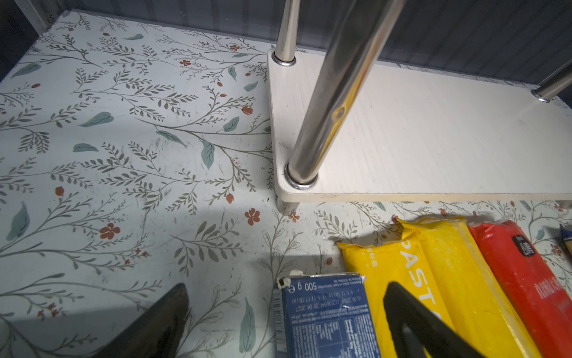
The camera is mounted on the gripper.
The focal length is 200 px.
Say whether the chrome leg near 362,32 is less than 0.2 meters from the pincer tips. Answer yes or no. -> Yes.
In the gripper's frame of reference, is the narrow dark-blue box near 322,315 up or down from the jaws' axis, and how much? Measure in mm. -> Down: 66 millimeters.
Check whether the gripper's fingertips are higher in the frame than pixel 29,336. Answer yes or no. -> Yes.
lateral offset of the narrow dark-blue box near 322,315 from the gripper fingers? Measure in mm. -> Right: 28 millimeters.
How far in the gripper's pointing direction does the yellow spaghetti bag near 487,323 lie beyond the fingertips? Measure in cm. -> 4.1 centimeters.
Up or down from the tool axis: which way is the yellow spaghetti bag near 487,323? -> Down.
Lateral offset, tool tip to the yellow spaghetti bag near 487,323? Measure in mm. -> Right: 179 millimeters.
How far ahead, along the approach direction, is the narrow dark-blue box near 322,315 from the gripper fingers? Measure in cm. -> 2.9 centimeters.
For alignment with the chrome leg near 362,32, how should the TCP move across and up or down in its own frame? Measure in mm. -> Right: 29 millimeters, then up: 100 millimeters.
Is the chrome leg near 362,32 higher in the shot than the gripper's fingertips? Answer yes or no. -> Yes.
